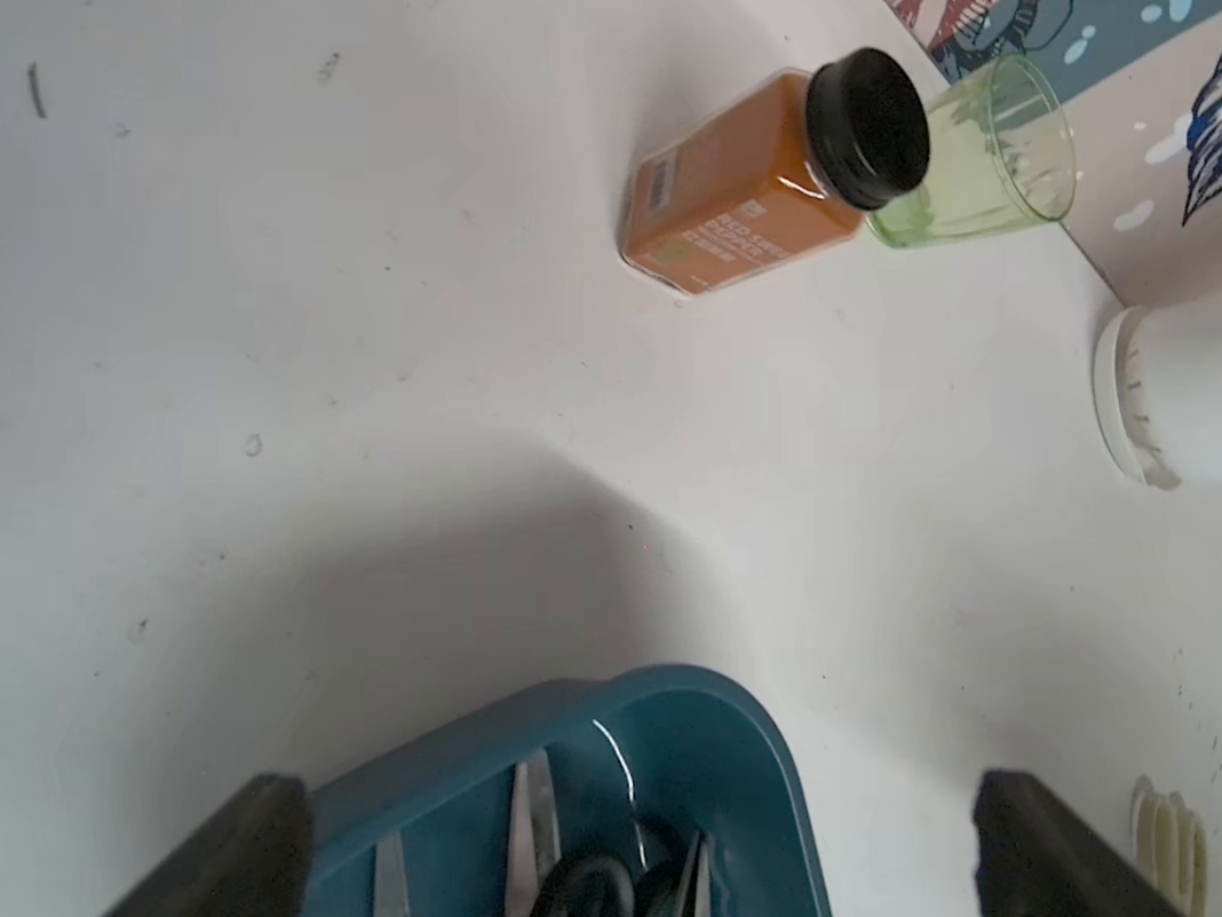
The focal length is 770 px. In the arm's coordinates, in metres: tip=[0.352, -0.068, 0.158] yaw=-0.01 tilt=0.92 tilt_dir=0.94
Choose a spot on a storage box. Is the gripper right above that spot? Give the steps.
Storage box: pixel (783, 862)
Where the gripper would land: (311, 672)
Offset right in the picture: about 0.118 m
Offset up in the picture: about -0.051 m
Picture right, in the arm's axes = (cos(yaw), sin(yaw)) = (cos(-0.01), sin(-0.01)) = (1.000, -0.010)
Picture up, in the arm's axes = (-sin(yaw), cos(yaw)) = (0.010, 1.000)
Move = offset right * picture right + offset up * picture up = 0.118 * (1.000, -0.010) + (-0.051) * (0.010, 1.000) = (0.117, -0.052) m
Target = tip + move = (0.352, -0.068) + (0.117, -0.052) = (0.469, -0.120) m
Distance to move = sqrt(0.117^2 + (-0.052)^2) = 0.128 m
Lined up (within 0.02 m)? 0.128 >= 0.02, so no
